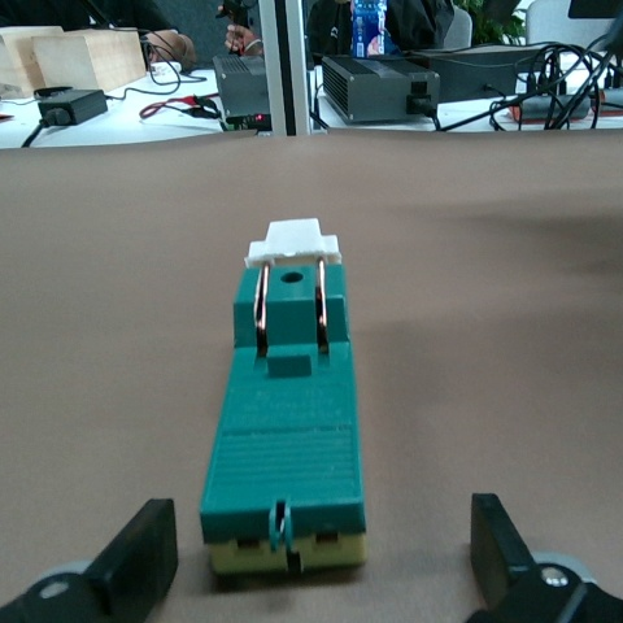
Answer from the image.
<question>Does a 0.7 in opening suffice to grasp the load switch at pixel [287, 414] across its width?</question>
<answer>No</answer>
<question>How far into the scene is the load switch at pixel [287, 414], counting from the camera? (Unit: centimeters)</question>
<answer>15 cm</answer>
